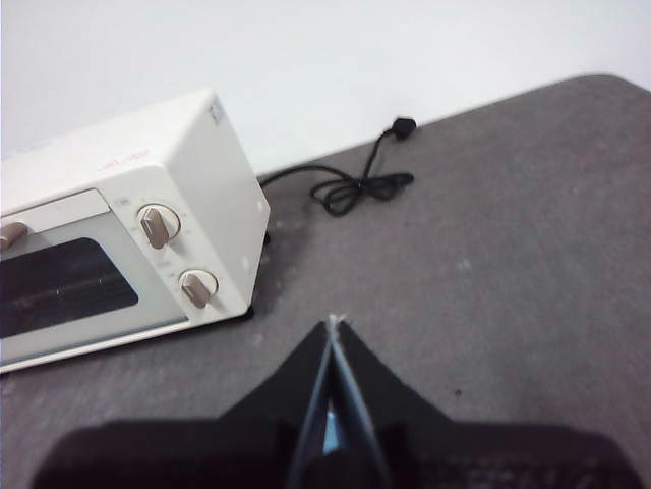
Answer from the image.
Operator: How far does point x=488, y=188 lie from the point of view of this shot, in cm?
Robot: ~56.5 centimetres
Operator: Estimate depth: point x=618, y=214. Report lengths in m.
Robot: ~0.460 metres
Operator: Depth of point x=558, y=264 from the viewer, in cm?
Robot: ~43.1 centimetres
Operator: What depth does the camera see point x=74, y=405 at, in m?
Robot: ~0.474 metres
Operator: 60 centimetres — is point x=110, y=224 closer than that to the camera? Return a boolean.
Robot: true
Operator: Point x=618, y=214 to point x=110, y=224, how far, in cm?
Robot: ~48.3 centimetres
